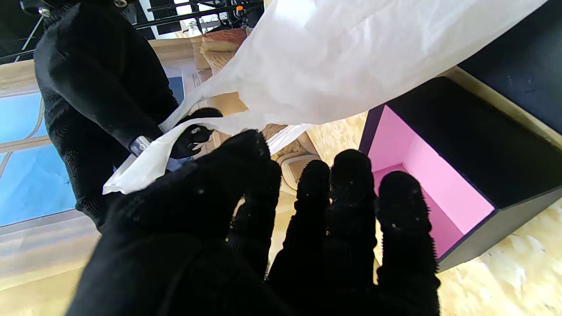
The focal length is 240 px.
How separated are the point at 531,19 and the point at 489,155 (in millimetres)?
85

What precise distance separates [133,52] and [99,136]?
0.066 metres

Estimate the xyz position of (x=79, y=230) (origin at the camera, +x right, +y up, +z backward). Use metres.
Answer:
(-0.399, -0.137, -0.474)

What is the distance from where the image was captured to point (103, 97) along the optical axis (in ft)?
0.453

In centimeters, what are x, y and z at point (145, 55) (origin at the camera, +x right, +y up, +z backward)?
(-10.2, 8.2, -18.3)

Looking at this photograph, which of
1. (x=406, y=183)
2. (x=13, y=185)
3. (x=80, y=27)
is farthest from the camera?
(x=13, y=185)

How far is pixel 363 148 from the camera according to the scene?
0.260 meters

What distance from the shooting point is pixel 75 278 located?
1.390 ft

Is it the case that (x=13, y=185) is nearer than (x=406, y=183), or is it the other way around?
(x=406, y=183)

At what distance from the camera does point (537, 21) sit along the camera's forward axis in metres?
0.138

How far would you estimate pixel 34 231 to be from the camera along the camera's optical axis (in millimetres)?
472

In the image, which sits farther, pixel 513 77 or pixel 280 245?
pixel 280 245

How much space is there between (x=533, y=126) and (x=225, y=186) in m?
0.216

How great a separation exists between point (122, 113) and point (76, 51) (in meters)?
0.048

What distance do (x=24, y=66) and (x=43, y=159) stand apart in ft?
1.853

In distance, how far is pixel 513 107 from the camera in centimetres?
17.2

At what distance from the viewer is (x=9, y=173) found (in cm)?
55.8

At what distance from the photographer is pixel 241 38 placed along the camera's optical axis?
1052 mm

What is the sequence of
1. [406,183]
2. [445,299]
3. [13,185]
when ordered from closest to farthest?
[406,183] < [445,299] < [13,185]

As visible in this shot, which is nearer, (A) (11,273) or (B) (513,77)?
(B) (513,77)

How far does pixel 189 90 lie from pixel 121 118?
765 millimetres

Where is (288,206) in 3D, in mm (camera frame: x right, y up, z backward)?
(22, -101, -552)

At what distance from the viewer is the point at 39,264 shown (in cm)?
43.4
